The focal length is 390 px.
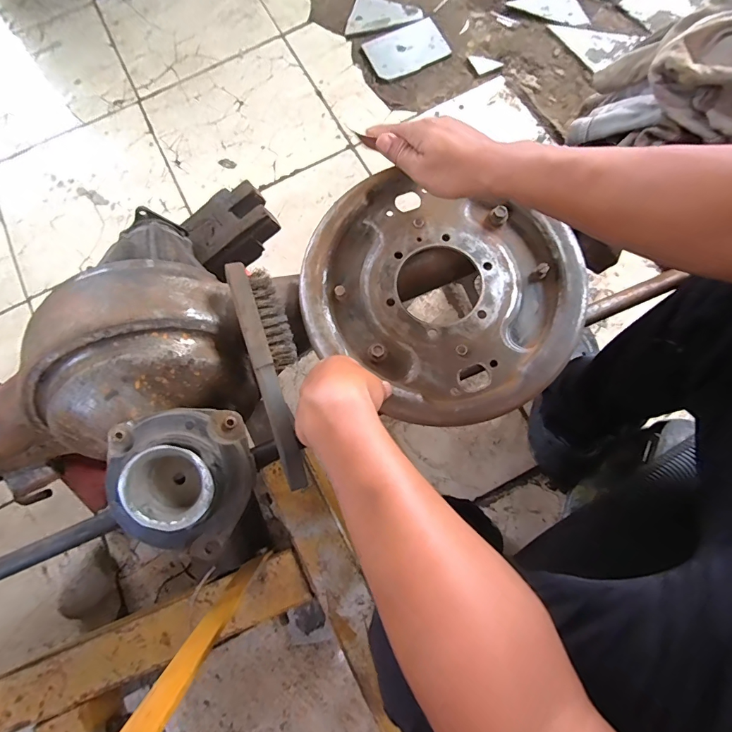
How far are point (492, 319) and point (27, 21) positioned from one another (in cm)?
139.7

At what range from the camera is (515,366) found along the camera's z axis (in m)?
0.405

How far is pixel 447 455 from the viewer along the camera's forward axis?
72.8 centimetres

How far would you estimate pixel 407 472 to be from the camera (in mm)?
256

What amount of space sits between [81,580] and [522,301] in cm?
79.5

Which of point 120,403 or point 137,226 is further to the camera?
point 137,226

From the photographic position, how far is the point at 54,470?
479 mm

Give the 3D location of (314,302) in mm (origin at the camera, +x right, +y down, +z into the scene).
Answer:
(-56, -68, 423)

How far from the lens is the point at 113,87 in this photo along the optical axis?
946 millimetres

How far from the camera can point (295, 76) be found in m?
0.941

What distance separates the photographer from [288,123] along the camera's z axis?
914mm

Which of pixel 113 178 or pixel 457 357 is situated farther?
pixel 113 178

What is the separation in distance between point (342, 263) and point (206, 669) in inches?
27.23

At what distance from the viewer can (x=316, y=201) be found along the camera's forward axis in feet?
2.866

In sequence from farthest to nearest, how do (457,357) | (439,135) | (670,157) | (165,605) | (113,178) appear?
(113,178) > (165,605) > (457,357) > (439,135) > (670,157)

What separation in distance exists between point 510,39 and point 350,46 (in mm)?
387

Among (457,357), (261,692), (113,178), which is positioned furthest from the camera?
(113,178)

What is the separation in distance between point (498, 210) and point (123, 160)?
2.960ft

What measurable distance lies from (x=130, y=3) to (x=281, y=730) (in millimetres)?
1607

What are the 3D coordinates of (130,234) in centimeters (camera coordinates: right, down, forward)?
(-32.7, -18.3, 54.6)

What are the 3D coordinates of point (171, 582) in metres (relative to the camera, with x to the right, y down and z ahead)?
(-0.347, 0.385, 0.699)

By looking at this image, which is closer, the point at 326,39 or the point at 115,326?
the point at 115,326

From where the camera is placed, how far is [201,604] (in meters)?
0.534
